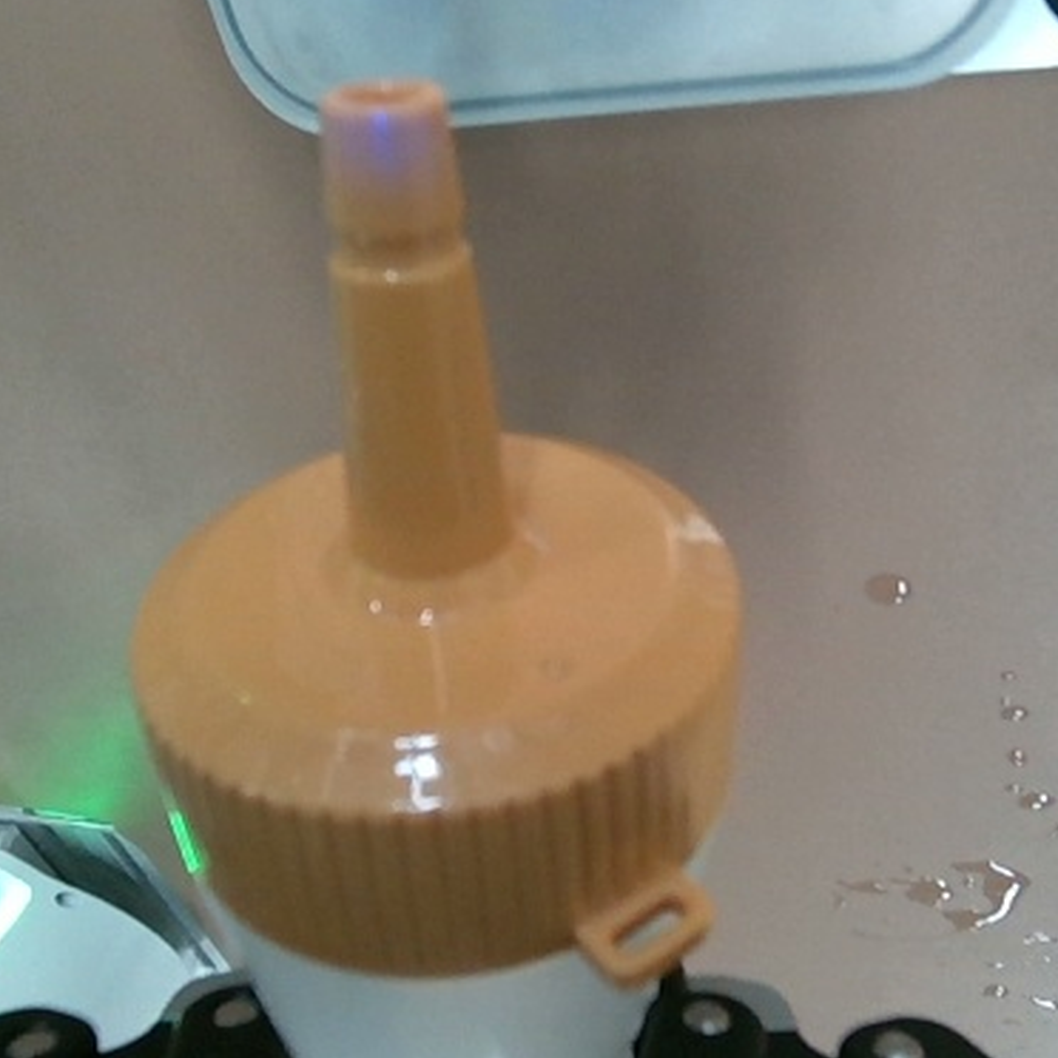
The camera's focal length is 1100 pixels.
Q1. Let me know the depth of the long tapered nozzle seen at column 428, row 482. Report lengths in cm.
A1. Maybe 7.9 centimetres.

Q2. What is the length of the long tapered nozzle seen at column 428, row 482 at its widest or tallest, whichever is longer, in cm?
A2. close to 3.4 centimetres

